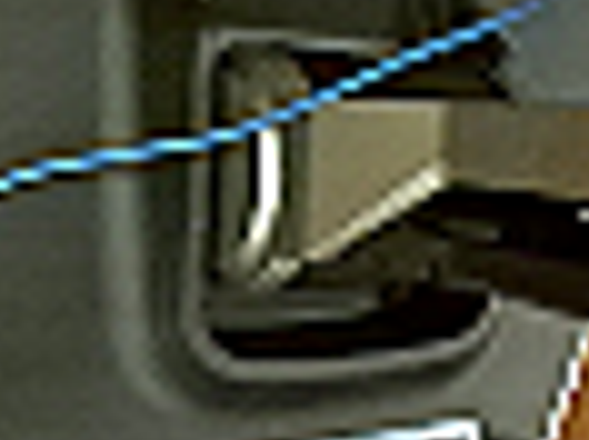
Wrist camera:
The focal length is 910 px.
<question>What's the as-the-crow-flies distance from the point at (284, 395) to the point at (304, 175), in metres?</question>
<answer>0.167 metres</answer>
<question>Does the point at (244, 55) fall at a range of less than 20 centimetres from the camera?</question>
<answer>nope</answer>
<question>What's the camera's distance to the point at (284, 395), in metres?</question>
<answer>0.523 metres</answer>
